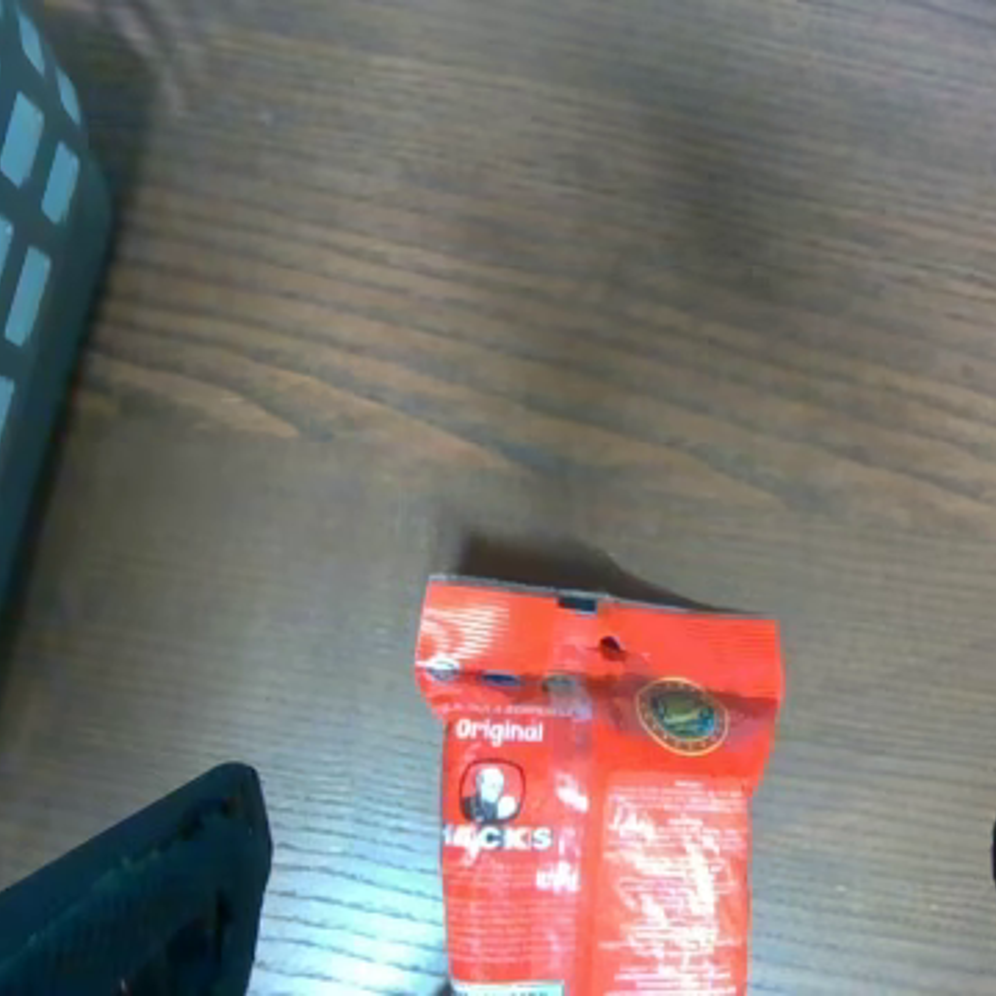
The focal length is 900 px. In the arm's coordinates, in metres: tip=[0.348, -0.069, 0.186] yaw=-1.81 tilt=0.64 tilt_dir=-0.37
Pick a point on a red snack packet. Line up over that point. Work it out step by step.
Red snack packet: pixel (604, 695)
Going straight down, the gripper lands at: (566, 720)
Offset right in the picture ~ 0.011 m
Offset up in the picture ~ 0.007 m
Picture right, in the arm's axes = (cos(yaw), sin(yaw)) = (cos(-1.81), sin(-1.81)) = (-0.237, -0.972)
Picture up, in the arm's axes = (-sin(yaw), cos(yaw)) = (0.972, -0.237)
Move = offset right * picture right + offset up * picture up = 0.011 * (-0.237, -0.972) + 0.007 * (0.972, -0.237) = (0.004, -0.012) m
Goal = tip + move = (0.348, -0.069) + (0.004, -0.012) = (0.352, -0.081) m
Length of the move = sqrt(0.004**2 + (-0.012)**2) = 0.013 m
Lined up before moving (within 0.02 m)? 0.013 < 0.02, so yes
